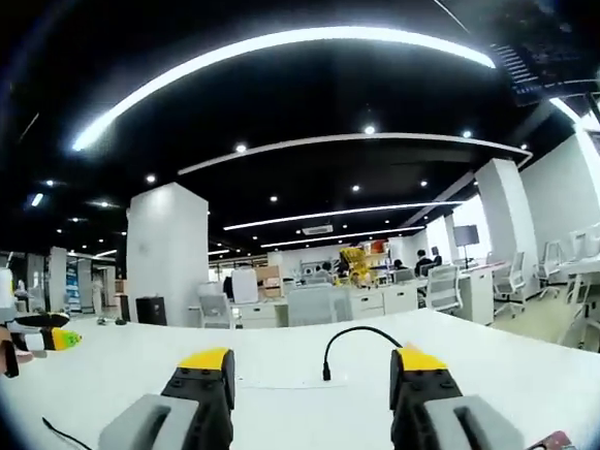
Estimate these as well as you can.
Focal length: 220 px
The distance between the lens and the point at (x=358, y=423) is 0.7ft.
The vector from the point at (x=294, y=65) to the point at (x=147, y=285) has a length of 10.7ft.
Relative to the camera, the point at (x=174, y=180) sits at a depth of 10.0ft.
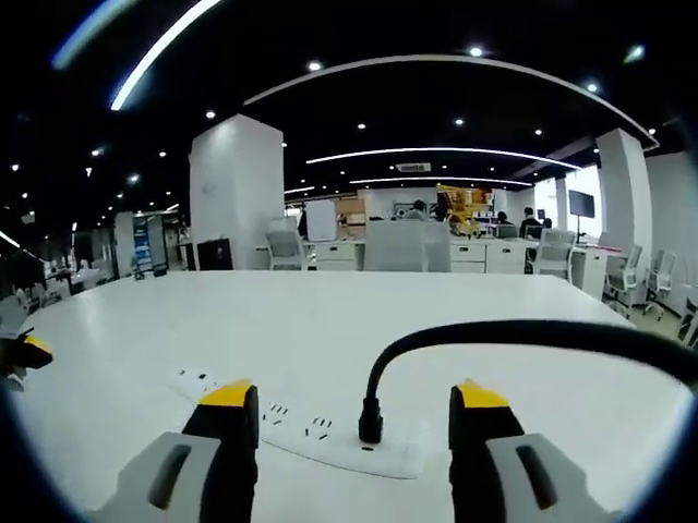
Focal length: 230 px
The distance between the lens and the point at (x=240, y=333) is 1.1ft.
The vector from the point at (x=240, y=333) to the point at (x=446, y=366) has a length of 1.0ft.
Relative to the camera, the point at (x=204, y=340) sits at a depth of 1.0ft.
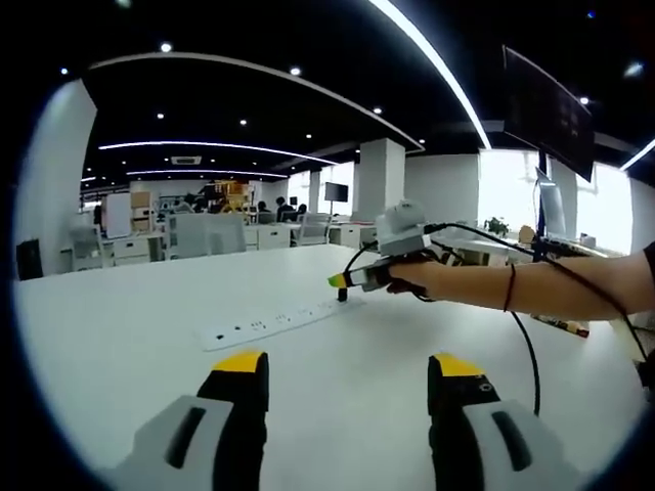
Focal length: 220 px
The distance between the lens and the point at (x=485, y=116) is 8.0ft.
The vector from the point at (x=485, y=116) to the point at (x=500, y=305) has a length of 12.5ft.
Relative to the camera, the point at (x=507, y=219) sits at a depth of 10.9ft.
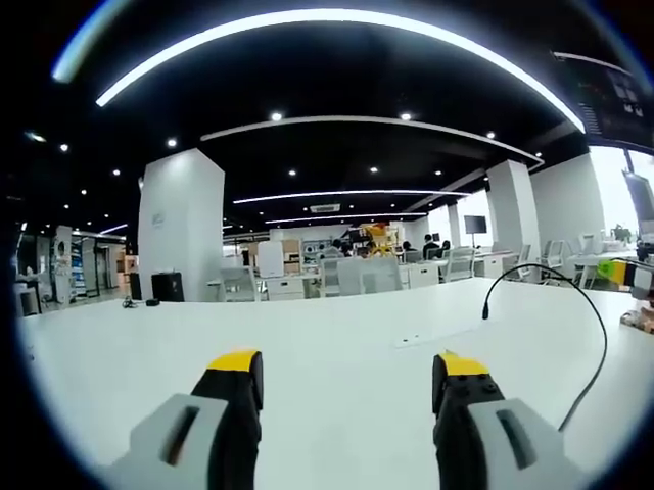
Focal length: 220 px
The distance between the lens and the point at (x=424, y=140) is 10.5ft.
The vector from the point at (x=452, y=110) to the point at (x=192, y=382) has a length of 11.9ft.
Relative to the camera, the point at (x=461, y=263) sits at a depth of 8.0ft.
